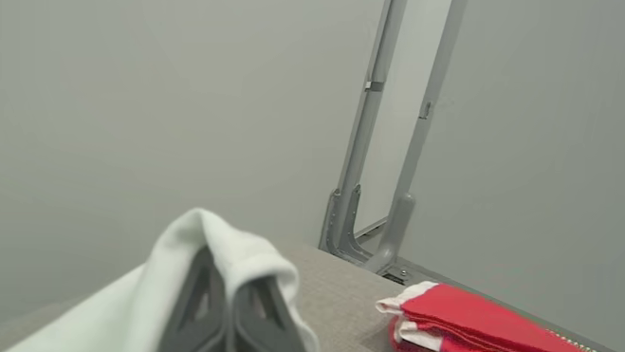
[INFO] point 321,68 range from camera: 38.6 inches
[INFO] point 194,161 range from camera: 30.6 inches
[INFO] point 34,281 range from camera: 23.4 inches
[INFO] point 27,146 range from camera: 21.1 inches
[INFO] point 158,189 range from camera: 28.8 inches
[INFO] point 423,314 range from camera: 13.0 inches
